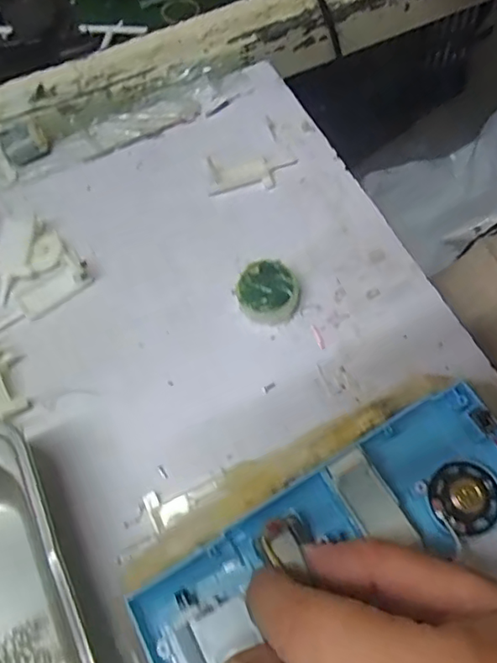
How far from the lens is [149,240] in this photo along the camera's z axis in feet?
1.145

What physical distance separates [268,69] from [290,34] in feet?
0.120

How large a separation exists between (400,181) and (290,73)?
1.127ft

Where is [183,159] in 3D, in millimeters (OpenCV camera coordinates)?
(-43, -114, 374)

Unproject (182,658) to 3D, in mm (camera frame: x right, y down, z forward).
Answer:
(-22, 111, 205)

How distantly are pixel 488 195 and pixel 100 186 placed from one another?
0.511 meters

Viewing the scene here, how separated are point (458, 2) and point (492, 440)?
39.0 cm

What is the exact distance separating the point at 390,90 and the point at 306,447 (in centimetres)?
94.3

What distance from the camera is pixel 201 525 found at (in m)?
0.238

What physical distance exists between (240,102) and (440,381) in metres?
0.246

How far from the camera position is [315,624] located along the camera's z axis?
15.9 cm

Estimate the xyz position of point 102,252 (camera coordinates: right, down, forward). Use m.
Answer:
(-0.088, -0.048, 0.348)

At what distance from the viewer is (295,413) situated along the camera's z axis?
29.2 centimetres

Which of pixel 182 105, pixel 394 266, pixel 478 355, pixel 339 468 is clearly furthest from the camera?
pixel 182 105

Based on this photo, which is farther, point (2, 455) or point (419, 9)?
point (419, 9)

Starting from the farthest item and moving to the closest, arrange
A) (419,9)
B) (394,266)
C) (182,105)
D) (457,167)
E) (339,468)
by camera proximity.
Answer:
1. (457,167)
2. (419,9)
3. (182,105)
4. (394,266)
5. (339,468)

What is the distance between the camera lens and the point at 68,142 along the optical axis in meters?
0.391

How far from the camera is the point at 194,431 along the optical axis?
29.3 centimetres

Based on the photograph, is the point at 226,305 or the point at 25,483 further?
the point at 226,305

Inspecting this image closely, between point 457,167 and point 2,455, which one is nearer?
point 2,455

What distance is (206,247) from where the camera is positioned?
342mm

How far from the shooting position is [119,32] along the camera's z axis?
0.429m

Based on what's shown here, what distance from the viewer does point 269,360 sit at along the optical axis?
1.007 ft
